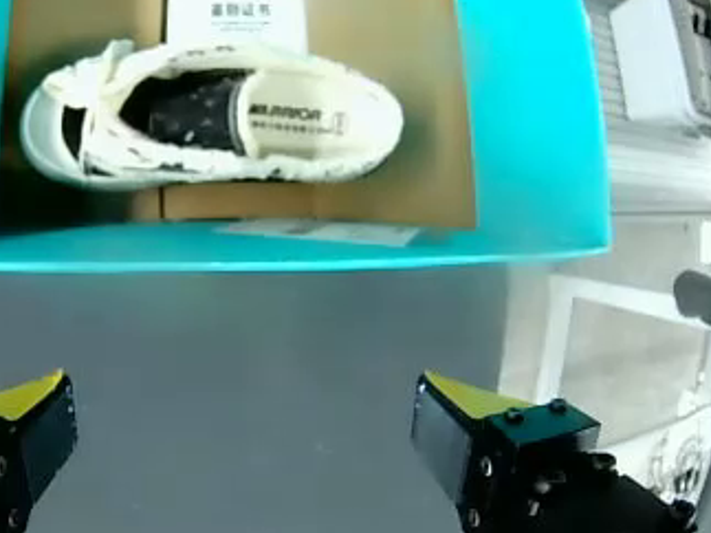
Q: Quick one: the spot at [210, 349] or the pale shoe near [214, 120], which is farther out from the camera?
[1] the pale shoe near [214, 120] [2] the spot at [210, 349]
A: 2
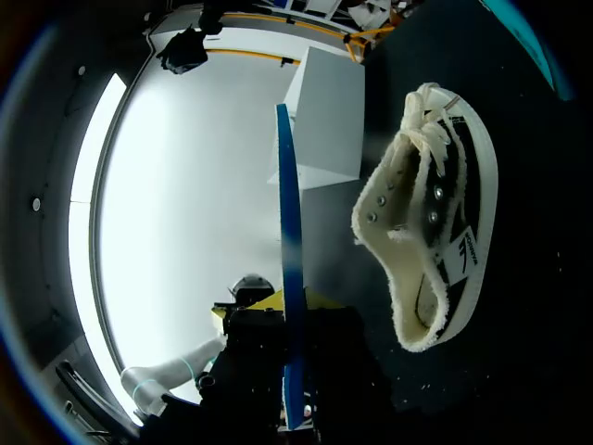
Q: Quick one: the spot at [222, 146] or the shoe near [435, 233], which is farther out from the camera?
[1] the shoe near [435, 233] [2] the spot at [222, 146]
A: 2
